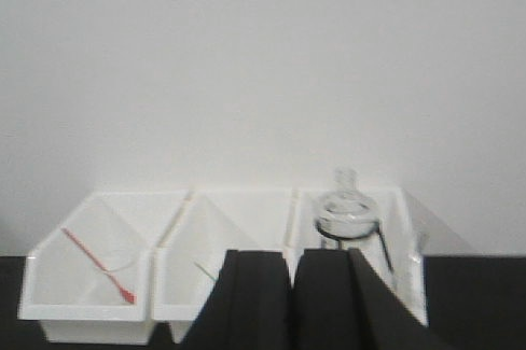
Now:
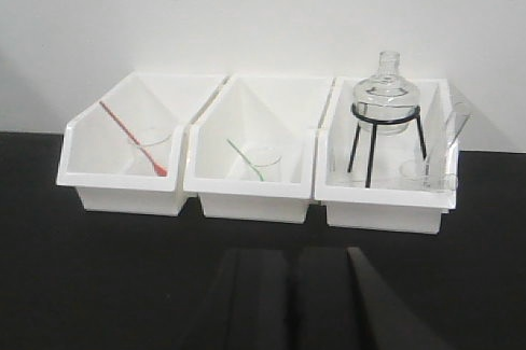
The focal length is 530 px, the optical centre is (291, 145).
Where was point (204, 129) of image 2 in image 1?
[171, 253]
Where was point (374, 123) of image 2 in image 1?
[338, 239]
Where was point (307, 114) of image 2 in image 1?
[272, 226]
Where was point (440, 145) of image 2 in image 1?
[404, 259]
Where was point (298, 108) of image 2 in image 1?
[262, 220]
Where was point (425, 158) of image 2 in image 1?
[391, 273]
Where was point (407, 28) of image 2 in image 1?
[362, 143]
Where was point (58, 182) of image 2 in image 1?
[22, 316]
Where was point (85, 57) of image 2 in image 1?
[49, 180]
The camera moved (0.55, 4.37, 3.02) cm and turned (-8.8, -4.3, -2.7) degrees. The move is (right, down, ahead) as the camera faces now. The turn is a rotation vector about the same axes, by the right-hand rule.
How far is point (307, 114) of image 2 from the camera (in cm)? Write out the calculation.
Same point in image 1: (272, 226)
Lens distortion: small
With the camera's turn undone = (272, 226) rotated by (8.8, 4.3, 2.7) degrees = (310, 144)
Disparity in y = 144 − 114 = 30 px
Pixels from centre = 144 − 145 = -1 px
Depth = (focal length × move down − pixels from centre × move ahead) / disparity = (530 × 4.37 − (-1) × 3.02) / 30 = (2316.1 − (-3.02)) / 30 = 2319.12 / 30 = 77.3 cm
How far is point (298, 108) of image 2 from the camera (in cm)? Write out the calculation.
Same point in image 1: (262, 220)
Lens distortion: small
With the camera's turn undone = (262, 220) rotated by (8.8, 4.3, 2.7) degrees = (300, 138)
Disparity in y = 138 − 108 = 30 px
Pixels from centre = 138 − 145 = -7 px
Depth = (focal length × move down − pixels from centre × move ahead) / disparity = (530 × 4.37 − (-7) × 3.02) / 30 = (2316.1 − (-21.14)) / 30 = 2337.24 / 30 = 77.9 cm
